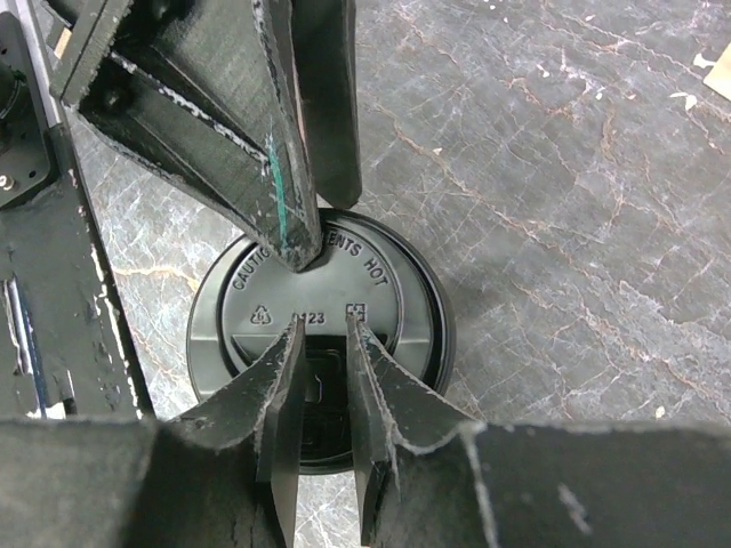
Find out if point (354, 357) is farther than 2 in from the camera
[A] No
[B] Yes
[B] Yes
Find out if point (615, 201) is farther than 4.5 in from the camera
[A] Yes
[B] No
[A] Yes
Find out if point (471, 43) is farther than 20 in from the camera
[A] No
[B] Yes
[A] No
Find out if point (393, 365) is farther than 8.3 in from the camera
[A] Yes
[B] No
[B] No
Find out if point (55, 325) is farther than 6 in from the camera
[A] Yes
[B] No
[A] Yes
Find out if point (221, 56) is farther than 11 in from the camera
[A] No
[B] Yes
[A] No
